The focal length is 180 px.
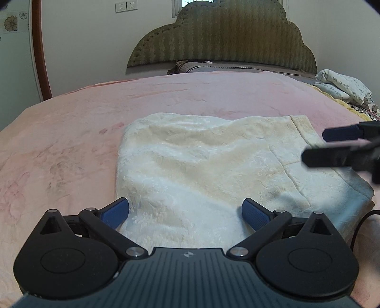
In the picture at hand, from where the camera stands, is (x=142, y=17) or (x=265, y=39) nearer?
(x=142, y=17)

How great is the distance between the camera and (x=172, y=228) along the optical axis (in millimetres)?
139

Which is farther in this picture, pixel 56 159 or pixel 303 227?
pixel 56 159

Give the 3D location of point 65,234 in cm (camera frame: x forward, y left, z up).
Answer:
(6.3, 5.7, -3.4)

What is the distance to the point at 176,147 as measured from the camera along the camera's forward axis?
0.672 feet

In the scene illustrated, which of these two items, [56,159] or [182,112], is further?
[182,112]

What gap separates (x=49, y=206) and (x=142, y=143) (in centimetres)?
14.4

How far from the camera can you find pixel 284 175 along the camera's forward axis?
0.617 feet

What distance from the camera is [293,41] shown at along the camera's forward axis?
131.2cm

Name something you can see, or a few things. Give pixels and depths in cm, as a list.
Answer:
- olive padded headboard (221, 37): 120.6 cm
- pink plush bedspread (71, 123): 32.9 cm
- cream-white fluffy fleece pants (209, 170): 18.3 cm

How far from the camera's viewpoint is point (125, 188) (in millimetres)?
160

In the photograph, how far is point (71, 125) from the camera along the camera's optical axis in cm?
32.2

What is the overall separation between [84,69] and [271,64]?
1.697m

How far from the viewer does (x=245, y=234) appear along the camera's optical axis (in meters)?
0.136

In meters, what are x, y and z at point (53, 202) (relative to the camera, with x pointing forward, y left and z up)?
(0.169, 0.168, -0.052)

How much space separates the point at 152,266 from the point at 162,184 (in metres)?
0.113

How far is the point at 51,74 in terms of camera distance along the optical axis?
3.368ft

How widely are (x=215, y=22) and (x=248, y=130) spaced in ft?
4.588
